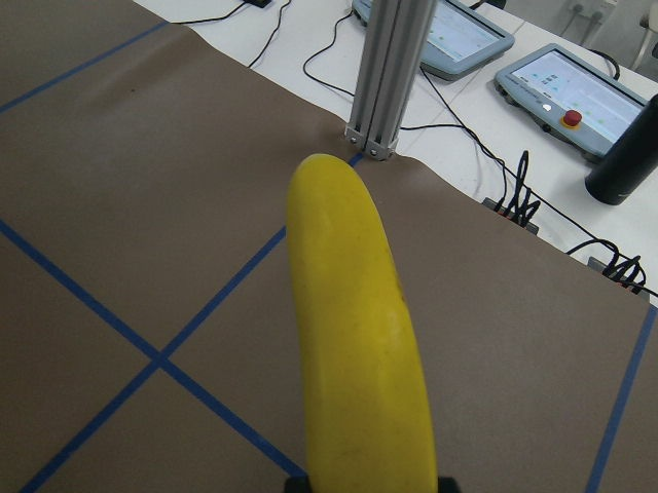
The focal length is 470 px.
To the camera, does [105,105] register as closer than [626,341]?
No

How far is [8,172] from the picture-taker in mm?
538

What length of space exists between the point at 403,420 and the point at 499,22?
3.957 ft

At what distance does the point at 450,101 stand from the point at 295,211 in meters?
0.833

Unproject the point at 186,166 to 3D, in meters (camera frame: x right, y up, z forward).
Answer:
(-0.176, 0.096, 0.586)

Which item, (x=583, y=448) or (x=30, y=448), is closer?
(x=30, y=448)

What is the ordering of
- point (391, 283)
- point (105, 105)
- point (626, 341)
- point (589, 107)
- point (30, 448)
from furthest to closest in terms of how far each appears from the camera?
point (589, 107)
point (105, 105)
point (626, 341)
point (30, 448)
point (391, 283)

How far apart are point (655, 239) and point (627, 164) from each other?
0.505 feet

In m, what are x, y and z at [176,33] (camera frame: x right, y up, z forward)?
(-0.237, 0.328, 0.733)

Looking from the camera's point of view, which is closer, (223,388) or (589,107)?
(223,388)

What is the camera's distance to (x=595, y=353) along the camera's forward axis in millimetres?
532

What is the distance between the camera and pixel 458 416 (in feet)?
1.521

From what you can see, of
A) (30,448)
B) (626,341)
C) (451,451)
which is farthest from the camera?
(626,341)

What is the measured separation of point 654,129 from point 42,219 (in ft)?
2.674

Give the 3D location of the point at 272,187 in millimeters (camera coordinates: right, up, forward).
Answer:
(-70, 72, 591)

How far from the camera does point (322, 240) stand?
0.526 feet

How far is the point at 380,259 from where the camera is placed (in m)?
0.157

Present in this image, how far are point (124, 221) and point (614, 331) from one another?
57.5 cm

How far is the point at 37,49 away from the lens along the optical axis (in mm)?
661

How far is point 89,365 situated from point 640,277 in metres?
0.729

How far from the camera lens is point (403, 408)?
13.0 cm

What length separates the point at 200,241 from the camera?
0.528 m

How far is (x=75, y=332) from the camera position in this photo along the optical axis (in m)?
0.448
